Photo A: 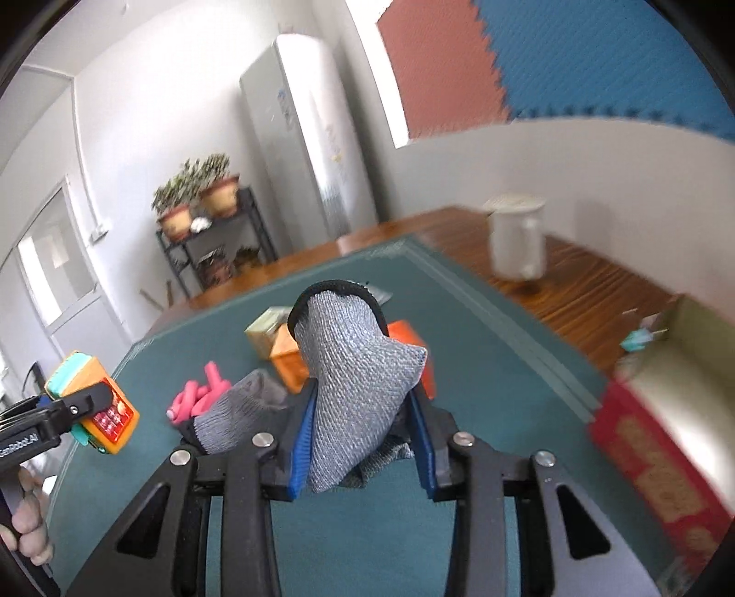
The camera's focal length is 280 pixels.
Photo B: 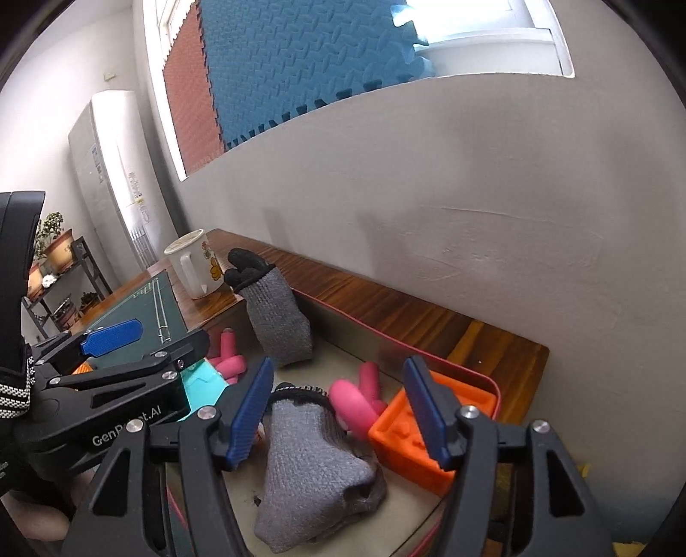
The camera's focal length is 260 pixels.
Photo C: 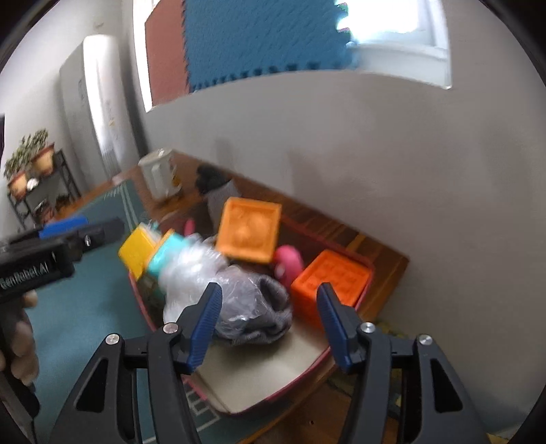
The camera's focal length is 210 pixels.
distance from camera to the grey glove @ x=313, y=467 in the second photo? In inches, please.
4.3 inches
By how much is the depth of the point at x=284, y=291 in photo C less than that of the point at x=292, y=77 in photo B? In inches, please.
5.2 inches
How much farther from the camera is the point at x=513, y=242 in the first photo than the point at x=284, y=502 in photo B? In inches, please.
8.9 inches
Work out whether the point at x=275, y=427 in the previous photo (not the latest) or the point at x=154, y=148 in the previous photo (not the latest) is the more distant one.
The point at x=154, y=148 in the previous photo (not the latest)
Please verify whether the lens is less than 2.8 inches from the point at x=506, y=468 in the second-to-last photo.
No
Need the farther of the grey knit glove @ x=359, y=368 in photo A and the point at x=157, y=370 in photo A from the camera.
The point at x=157, y=370 in photo A
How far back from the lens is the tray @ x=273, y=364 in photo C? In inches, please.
6.5 inches
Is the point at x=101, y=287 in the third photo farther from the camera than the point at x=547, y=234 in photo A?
No
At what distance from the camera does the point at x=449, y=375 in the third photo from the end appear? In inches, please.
9.5 inches
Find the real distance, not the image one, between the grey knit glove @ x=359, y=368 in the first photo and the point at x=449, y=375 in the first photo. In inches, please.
6.4 inches
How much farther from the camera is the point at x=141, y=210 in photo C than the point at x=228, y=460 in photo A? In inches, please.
13.8 inches
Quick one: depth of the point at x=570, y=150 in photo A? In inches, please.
12.3 inches
